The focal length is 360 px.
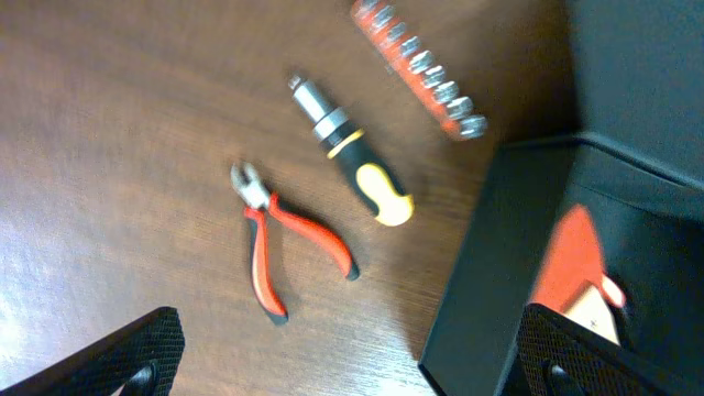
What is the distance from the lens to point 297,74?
238mm

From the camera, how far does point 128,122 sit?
221mm

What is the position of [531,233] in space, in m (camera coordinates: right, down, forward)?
(0.106, 0.021, 0.210)

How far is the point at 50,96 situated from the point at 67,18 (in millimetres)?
47

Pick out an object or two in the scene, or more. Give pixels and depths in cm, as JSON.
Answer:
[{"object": "bit strip", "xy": [420, 68], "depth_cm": 23.7}, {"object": "pliers", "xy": [261, 256], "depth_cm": 23.2}]

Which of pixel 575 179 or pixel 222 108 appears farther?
pixel 222 108

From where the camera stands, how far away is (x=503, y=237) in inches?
9.22

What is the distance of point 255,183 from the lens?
230mm

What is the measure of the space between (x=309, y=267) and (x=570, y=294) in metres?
0.193

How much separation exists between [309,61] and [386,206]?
11.0 cm

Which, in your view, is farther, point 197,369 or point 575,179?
point 197,369

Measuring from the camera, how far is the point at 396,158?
0.257 meters

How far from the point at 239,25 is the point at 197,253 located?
0.495 ft

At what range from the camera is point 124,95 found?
219 millimetres

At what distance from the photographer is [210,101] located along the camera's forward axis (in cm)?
22.9

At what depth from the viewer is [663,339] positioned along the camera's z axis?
0.293 metres

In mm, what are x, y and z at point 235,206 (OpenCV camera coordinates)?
(-78, 5, 238)

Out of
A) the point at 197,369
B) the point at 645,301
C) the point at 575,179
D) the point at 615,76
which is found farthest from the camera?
the point at 645,301
